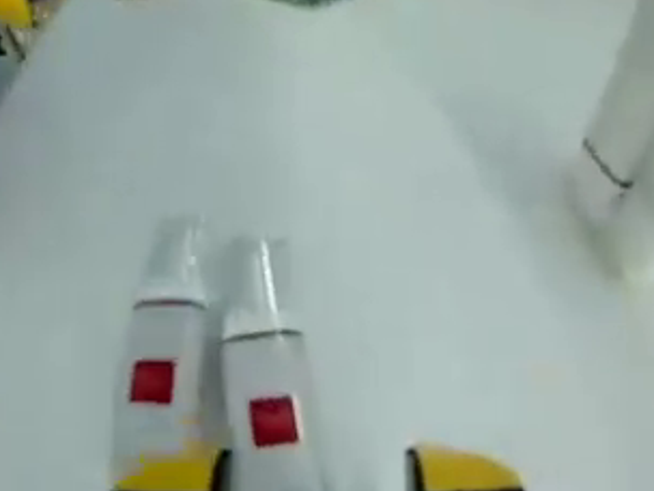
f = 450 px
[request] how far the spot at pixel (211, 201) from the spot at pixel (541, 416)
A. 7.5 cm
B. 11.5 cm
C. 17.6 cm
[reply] C. 17.6 cm
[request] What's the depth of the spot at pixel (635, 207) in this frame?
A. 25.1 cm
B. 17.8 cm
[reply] B. 17.8 cm
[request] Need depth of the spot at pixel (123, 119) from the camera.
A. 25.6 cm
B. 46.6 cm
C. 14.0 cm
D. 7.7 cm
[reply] A. 25.6 cm
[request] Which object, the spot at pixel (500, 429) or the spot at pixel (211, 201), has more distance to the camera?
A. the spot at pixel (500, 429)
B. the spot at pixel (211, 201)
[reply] B. the spot at pixel (211, 201)
